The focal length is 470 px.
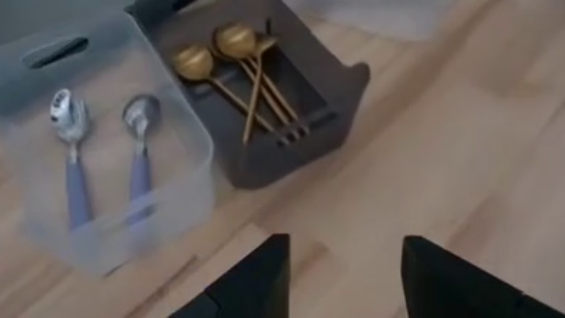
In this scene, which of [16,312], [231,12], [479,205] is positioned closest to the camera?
[16,312]

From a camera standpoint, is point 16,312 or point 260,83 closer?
point 16,312

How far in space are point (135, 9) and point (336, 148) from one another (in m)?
0.23

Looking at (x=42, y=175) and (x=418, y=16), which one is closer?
(x=42, y=175)

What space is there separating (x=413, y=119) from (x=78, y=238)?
0.31 m

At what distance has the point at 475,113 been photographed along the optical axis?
0.45 meters

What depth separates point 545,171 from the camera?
411mm

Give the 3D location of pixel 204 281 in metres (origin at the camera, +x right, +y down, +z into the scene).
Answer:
(-0.061, 0.096, 0.363)

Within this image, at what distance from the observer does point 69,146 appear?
17.22 inches

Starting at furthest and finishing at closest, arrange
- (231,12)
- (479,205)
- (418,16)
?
(418,16) > (231,12) > (479,205)

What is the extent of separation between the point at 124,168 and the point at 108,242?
103 mm

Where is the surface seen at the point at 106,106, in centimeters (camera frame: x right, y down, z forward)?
(-17.0, -5.0, 46.3)

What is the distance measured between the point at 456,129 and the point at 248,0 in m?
0.25

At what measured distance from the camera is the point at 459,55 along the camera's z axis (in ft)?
1.63

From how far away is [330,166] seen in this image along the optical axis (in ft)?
1.38

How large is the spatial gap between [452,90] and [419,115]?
2.00 inches

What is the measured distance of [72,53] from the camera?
43.3 cm

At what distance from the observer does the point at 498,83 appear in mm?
472

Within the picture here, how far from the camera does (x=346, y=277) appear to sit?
0.36 metres

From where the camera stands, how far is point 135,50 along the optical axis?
1.646 ft

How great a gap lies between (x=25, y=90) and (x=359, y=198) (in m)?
0.31

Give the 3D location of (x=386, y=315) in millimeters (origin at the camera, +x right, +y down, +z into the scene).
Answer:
(79, 119, 343)

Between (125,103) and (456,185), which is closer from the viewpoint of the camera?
(456,185)
